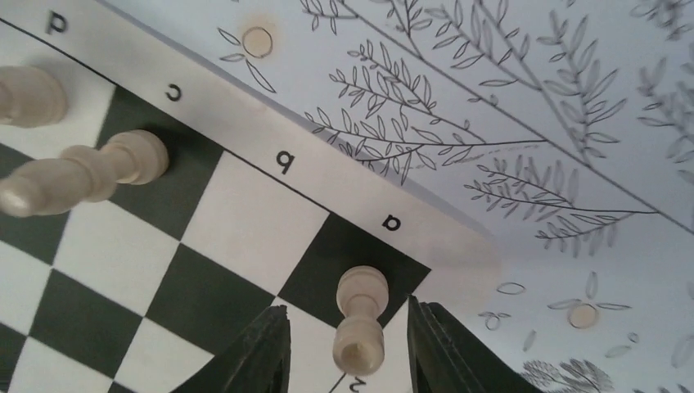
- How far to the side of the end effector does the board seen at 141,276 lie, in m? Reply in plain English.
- 0.076 m left or so.
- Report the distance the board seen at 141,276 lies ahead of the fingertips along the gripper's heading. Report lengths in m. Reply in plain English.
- Still 0.026 m.
